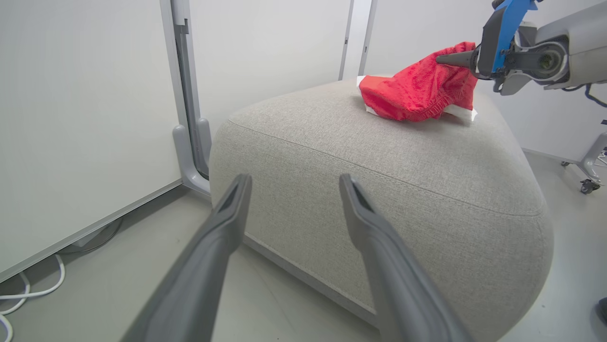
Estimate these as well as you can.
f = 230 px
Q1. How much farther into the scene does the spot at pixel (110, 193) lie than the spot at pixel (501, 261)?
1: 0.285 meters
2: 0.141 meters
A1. 1: 0.285 meters

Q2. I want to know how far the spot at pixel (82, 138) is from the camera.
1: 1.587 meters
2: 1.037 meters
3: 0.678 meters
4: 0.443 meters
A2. 4: 0.443 meters

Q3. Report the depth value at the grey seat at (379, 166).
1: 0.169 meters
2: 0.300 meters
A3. 2: 0.300 meters

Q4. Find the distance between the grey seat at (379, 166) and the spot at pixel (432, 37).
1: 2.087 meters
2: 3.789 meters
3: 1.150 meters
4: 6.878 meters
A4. 3: 1.150 meters

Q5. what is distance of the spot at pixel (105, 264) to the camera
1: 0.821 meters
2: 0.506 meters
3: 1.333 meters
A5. 2: 0.506 meters

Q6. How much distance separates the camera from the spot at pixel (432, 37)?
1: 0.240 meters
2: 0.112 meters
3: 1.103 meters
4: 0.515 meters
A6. 3: 1.103 meters

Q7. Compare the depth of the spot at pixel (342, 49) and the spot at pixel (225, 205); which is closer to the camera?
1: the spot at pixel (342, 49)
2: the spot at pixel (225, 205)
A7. 2: the spot at pixel (225, 205)

